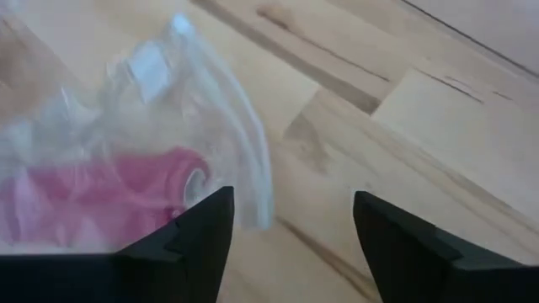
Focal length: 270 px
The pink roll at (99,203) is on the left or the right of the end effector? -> left
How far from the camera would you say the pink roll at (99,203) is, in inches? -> about 6 in
